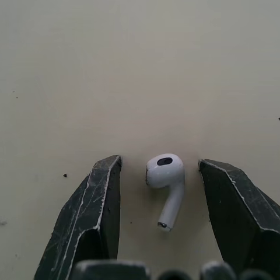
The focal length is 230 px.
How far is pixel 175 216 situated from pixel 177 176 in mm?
16

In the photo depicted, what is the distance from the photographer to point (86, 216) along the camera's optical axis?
63 mm

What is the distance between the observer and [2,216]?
9.9cm

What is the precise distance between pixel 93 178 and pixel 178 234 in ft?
0.155

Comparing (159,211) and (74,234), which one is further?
(159,211)

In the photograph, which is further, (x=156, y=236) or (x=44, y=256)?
(x=156, y=236)

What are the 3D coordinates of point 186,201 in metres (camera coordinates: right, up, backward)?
(0.021, -0.027, -0.100)

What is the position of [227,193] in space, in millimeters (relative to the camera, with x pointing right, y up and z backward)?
(28, -17, -73)

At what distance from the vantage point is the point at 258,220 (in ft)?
0.195

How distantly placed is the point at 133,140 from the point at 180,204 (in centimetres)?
3.6

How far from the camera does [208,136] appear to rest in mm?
109

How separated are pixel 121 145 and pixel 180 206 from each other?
0.038m

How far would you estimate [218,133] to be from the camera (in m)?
0.110

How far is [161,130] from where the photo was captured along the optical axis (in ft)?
0.357

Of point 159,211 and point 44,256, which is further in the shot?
point 159,211

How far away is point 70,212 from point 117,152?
0.045 m

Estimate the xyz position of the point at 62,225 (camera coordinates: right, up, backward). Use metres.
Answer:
(-0.021, -0.023, -0.062)

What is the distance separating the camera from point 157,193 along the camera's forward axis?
0.332 feet

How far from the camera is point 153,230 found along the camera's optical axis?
0.097 meters

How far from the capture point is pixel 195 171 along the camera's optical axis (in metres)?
0.104

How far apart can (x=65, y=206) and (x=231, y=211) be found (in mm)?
51
